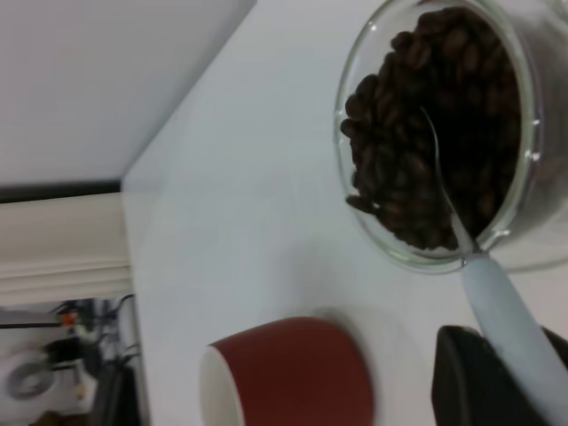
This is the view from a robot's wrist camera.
(1) Okay, the spot at pixel <361, 384> versus the spot at pixel <221, 187>: which one's closer to the camera? Tell me briefly.
Solution: Closer: the spot at pixel <361, 384>
(2) Depth reading at the spot at pixel <436, 30>? Tell me briefly.
Solution: 16.6 cm from the camera.
(3) Work out how far the spot at pixel <361, 384> is from the spot at pixel <317, 53>. Answer in a sentence.
Solution: I'd say 21.1 cm.
(4) Camera distance of the spot at pixel <113, 292>? Answer in a sentence.
Solution: It's 92.4 cm away.
(5) what's the real distance the spot at pixel <113, 292> to the spot at pixel <106, 354>
Tell me briefly.
Solution: Just about 76.5 cm.
(6) Along the viewing direction, how far away is the spot at pixel <106, 354>? Tell me briefly.
Solution: Maybe 160.1 cm.
(7) How far is the spot at pixel <452, 351> from me, looking through this camera? Answer in a sentence.
Solution: I'd estimate 11.2 cm.
